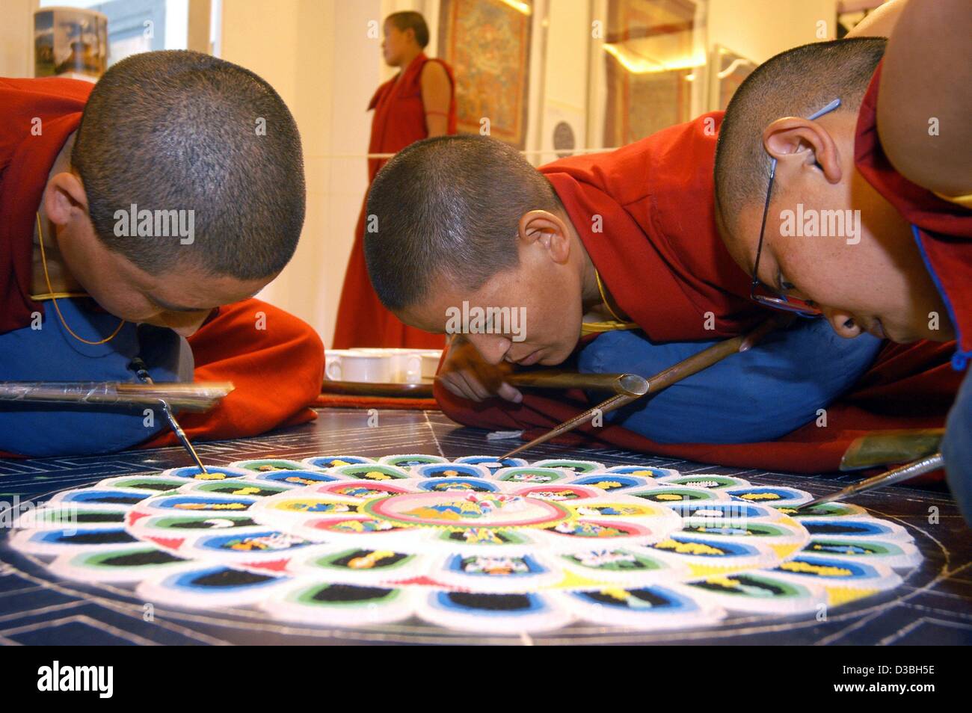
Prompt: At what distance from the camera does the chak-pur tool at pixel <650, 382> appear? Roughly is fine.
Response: About 123 cm.

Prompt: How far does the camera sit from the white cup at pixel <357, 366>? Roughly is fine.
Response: The depth is 180 cm.

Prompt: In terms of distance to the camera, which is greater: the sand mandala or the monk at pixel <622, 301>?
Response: The monk is the farther one.

